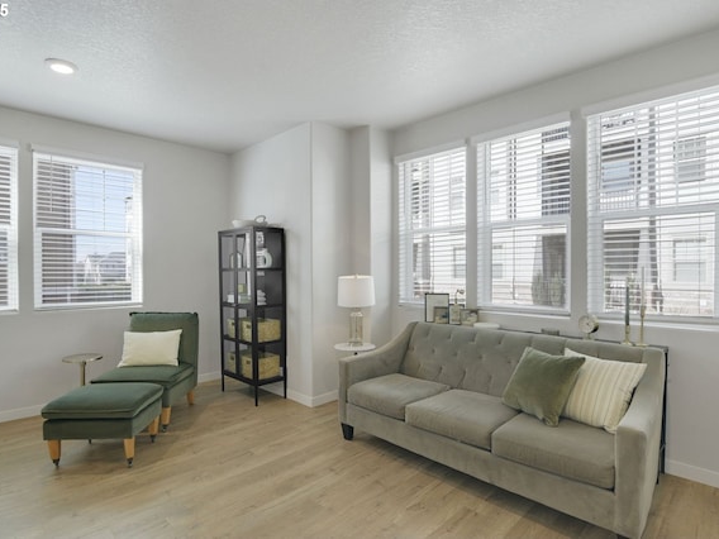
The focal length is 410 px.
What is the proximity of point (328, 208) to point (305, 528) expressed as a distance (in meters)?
2.87

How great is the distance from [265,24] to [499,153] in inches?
86.8

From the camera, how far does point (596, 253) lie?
3.05 m

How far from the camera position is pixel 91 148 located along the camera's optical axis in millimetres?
4111

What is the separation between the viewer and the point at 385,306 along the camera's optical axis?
4393 mm

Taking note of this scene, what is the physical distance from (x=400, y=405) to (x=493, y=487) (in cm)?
75

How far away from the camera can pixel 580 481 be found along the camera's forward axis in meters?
2.05

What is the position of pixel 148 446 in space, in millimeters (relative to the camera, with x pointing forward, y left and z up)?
(3143, 1633, -1368)

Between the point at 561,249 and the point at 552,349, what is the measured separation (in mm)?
860

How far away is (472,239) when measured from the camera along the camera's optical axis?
12.4ft

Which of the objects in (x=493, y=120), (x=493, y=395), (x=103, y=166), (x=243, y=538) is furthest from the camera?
(x=103, y=166)

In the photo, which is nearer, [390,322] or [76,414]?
[76,414]

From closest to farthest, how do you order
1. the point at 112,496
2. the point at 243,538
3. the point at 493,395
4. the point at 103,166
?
1. the point at 243,538
2. the point at 112,496
3. the point at 493,395
4. the point at 103,166

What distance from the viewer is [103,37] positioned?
2.48m

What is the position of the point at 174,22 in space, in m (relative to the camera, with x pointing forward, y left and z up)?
(2.34, 1.07, 1.43)

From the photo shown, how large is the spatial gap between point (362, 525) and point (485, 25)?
293cm

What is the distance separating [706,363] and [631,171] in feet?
4.43

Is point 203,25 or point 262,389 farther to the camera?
point 262,389

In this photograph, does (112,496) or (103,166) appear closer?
(112,496)

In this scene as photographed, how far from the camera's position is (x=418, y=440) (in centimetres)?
275

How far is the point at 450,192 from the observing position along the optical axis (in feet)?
13.1

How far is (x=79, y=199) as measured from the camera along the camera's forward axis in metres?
4.09

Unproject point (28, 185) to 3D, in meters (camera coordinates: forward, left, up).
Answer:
(3.76, 3.08, 0.78)
